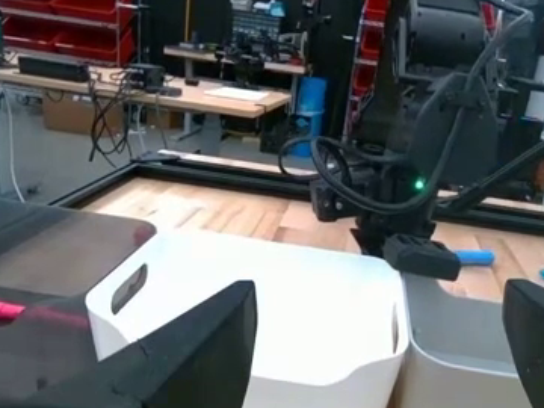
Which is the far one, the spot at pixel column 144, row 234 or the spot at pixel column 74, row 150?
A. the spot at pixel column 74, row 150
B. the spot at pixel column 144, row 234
A.

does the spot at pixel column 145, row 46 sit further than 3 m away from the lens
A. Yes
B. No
A.

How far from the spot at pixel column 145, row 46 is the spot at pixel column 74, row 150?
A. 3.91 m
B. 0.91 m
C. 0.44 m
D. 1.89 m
B.

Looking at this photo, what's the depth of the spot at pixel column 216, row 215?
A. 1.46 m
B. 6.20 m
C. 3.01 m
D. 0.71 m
D.

